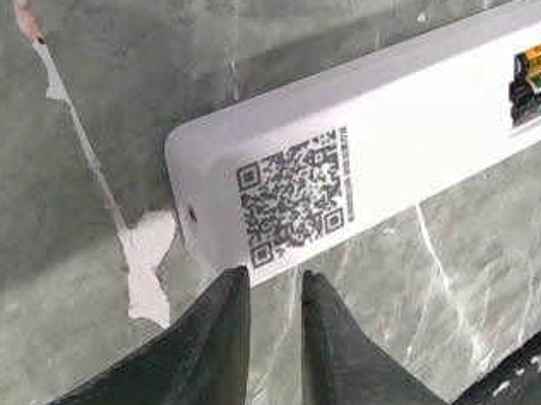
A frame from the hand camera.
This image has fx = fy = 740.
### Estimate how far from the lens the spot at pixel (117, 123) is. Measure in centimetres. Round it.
Close to 16 cm.

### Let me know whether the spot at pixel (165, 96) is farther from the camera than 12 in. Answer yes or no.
no

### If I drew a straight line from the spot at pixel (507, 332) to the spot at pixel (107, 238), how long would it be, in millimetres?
About 170 mm.

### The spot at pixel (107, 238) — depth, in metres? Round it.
Around 0.16 m.

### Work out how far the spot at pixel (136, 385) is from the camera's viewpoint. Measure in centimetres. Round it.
Looks like 9 cm.

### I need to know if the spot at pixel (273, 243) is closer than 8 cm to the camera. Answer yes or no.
no

